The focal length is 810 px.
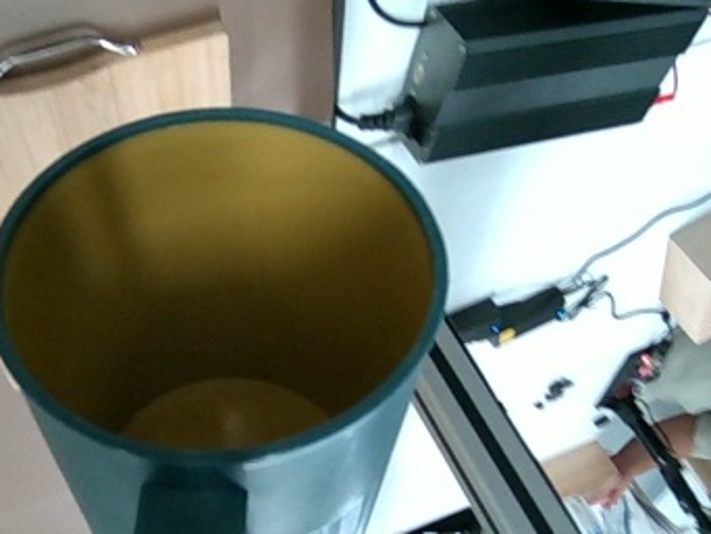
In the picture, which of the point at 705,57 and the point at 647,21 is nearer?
the point at 647,21

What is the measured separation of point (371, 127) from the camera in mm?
701

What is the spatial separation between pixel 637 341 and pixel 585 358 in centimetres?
11.3

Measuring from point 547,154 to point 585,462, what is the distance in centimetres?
113.5

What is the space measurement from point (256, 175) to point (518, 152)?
2.358 feet

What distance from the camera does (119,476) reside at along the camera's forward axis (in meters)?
0.124

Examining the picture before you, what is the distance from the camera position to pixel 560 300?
3.785ft

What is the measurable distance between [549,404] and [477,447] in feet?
3.404

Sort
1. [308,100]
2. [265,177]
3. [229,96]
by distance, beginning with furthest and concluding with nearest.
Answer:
[308,100]
[229,96]
[265,177]

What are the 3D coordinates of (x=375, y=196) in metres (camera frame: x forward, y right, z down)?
(0.164, 0.003, -0.014)

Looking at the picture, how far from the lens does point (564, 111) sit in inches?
29.54

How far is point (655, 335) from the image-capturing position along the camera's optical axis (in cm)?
148.3

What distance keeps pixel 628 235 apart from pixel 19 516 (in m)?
0.873

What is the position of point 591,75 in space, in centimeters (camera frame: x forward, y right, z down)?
(72.9, 19.4, -15.7)

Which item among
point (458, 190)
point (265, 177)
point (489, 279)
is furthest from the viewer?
point (489, 279)

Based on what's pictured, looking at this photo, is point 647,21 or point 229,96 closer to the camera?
point 229,96

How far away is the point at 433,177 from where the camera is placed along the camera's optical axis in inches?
32.56

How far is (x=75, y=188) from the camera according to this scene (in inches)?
6.46

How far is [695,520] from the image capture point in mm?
1522

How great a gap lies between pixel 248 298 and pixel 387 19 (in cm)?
49.7

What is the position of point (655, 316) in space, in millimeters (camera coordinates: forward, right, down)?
(1409, 491, 88)

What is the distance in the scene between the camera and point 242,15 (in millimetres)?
579

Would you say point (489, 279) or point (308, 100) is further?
point (489, 279)
